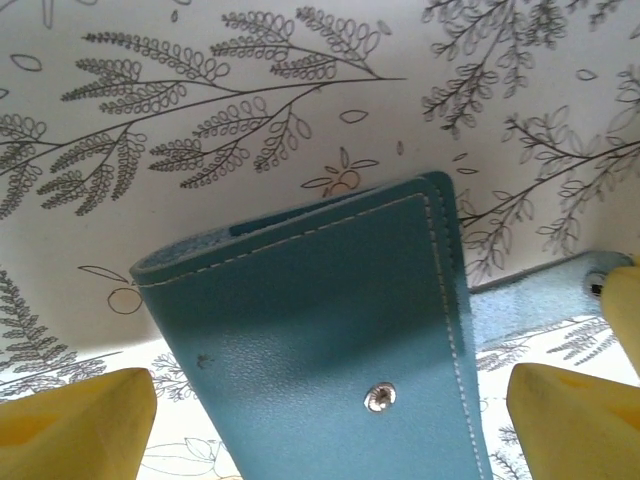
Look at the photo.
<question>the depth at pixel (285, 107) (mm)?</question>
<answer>roughly 91 mm</answer>
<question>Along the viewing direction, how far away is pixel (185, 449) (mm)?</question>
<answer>roughly 123 mm</answer>
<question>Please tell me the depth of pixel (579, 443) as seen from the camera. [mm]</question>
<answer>roughly 68 mm</answer>
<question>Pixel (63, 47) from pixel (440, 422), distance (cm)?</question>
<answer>roughly 13.0 cm</answer>
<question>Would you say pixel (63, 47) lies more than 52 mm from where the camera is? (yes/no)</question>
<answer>yes</answer>
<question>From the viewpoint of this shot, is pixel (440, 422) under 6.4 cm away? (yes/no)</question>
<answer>no</answer>
